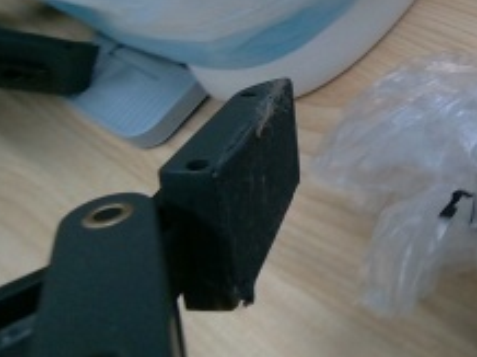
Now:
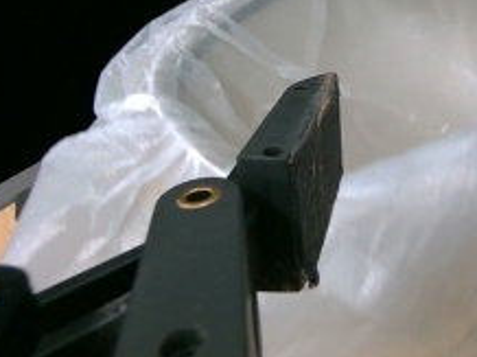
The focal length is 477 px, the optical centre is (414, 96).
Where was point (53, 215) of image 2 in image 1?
out of view
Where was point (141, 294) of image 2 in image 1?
on the gripper
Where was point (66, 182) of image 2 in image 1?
out of view
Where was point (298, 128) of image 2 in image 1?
on the gripper
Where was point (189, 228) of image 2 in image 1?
on the gripper
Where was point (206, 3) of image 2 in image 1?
out of view
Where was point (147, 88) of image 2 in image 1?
out of view
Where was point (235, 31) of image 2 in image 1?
out of view
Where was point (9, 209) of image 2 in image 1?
out of view
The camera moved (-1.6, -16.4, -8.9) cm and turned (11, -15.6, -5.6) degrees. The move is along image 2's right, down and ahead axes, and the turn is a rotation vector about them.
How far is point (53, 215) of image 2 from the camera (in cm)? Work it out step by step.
Same point in image 1: out of view, so can't triangulate
Depth ≈ 15.2 cm
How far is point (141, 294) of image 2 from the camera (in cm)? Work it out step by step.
Same point in image 1: it moves with the camera, so can't triangulate
Depth ≈ 5.2 cm
